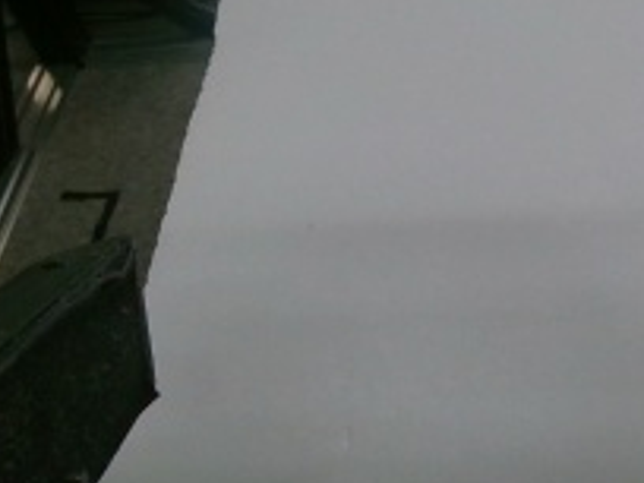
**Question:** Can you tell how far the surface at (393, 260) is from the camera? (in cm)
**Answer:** 16.3 centimeters

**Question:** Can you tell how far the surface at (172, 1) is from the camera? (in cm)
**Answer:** 108.5 centimeters

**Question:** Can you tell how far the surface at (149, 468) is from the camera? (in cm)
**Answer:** 14.5 centimeters

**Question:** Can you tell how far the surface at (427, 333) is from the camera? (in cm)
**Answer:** 15.0 centimeters

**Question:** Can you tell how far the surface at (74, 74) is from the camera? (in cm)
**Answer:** 133.9 centimeters

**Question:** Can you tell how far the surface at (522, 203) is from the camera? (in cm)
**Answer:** 16.6 centimeters

